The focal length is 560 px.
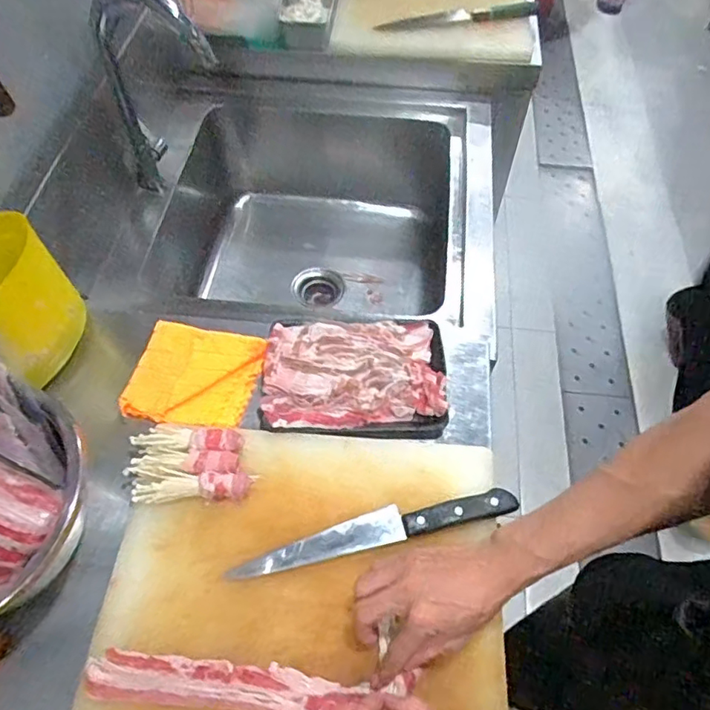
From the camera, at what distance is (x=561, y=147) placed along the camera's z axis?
6.619ft

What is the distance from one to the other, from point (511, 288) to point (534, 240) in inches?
9.24

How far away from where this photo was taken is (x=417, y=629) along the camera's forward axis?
470 millimetres

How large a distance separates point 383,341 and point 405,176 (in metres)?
0.640

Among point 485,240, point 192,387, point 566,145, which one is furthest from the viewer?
point 566,145

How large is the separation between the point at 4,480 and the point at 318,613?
1.085ft

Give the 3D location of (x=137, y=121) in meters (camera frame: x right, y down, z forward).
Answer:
(-0.361, -0.387, 0.924)

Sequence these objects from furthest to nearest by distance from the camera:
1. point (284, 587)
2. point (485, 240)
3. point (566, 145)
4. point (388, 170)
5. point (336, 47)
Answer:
point (566, 145), point (388, 170), point (336, 47), point (485, 240), point (284, 587)

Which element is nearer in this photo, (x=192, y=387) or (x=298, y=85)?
(x=192, y=387)

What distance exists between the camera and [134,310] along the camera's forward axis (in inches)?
33.33

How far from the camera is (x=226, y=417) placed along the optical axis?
67.8 cm

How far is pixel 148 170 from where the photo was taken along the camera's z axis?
0.985m

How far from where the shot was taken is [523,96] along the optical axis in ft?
3.566

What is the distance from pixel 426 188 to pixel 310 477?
818 mm

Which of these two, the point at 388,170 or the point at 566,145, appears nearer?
the point at 388,170

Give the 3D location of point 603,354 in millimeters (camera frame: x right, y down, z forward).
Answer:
(718, -1, 1612)

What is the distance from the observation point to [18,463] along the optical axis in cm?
54.8

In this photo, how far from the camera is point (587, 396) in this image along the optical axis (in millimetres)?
1532

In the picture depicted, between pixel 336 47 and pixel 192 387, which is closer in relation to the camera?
pixel 192 387

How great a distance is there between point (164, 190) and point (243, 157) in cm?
27.0

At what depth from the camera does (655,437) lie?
0.442 m

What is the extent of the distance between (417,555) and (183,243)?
885 millimetres

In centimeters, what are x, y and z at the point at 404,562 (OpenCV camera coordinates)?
(4.5, 18.9, 50.7)
